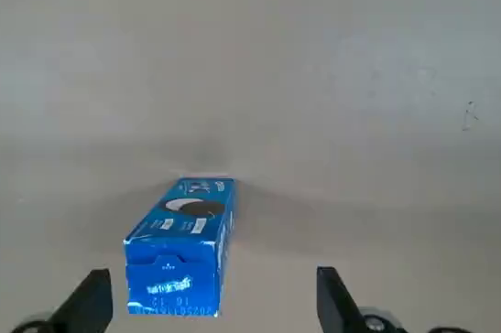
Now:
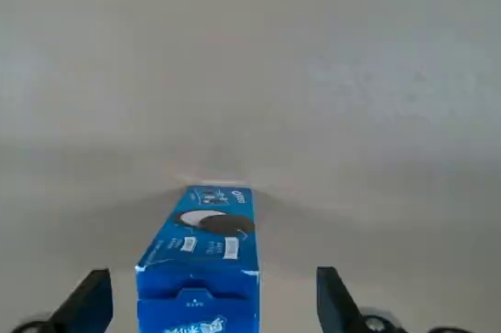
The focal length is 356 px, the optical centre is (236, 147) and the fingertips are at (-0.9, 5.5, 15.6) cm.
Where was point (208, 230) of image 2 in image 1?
[185, 214]
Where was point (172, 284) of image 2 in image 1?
[151, 252]
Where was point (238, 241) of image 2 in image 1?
[206, 220]
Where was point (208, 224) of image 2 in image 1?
[187, 209]
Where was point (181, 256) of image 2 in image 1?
[159, 232]
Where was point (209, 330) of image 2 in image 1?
[180, 286]
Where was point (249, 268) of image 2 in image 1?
[208, 239]
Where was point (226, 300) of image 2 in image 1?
[192, 264]
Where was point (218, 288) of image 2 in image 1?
[185, 255]
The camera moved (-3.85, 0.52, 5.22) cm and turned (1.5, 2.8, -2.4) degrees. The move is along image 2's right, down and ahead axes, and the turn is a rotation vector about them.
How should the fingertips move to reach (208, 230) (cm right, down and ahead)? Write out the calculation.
Same point in image 1: (185, 214)
Lens distortion: small
Corrected for the turn = (185, 214) rotated by (-1.5, -2.8, 2.4) degrees = (164, 222)
Disparity in x = 164 - 208 = -44 px
Pixels from centre = 164 - 236 = -72 px
Depth = (focal length * move right - pixels from centre * move ahead) / disparity = (356 * (-3.85) - (-72) * 5.22) / (-44) = (-1370.6 - (-375.84)) / (-44) = -994.76 / (-44) = 22.6 cm
Right of the camera = (x - centre x) * depth / focal length = (208 - 236) * 22.6 / 356 = -1.8 cm
Down from the camera = (y - centre y) * depth / focal length = (230 - 147) * 22.6 / 356 = 5.3 cm
Offset = (right, down, depth) - fingertips = (-1.8, 5.3, 22.6) - (-0.9, 5.5, 15.6) = (-0.9, -0.2, 7.0) cm
Would the fingertips close on that exact spot? no
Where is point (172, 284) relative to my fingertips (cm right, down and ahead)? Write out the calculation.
Same point in image 1: (151, 252)
Lens distortion: small
Corrected for the turn = (151, 252) rotated by (-1.5, -2.8, 2.4) degrees = (127, 260)
Disparity in x = 127 - 172 = -45 px
Pixels from centre = 127 - 236 = -109 px
Depth = (focal length * move right - pixels from centre * move ahead) / disparity = (356 * (-3.85) - (-109) * 5.22) / (-45) = (-1370.6 - (-568.98)) / (-45) = -801.62 / (-45) = 17.8 cm
Right of the camera = (x - centre x) * depth / focal length = (172 - 236) * 17.8 / 356 = -3.2 cm
Down from the camera = (y - centre y) * depth / focal length = (284 - 147) * 17.8 / 356 = 6.8 cm
Offset = (right, down, depth) - fingertips = (-3.2, 6.8, 17.8) - (-0.9, 5.5, 15.6) = (-2.3, 1.3, 2.2) cm
Would the fingertips close on that exact spot? no
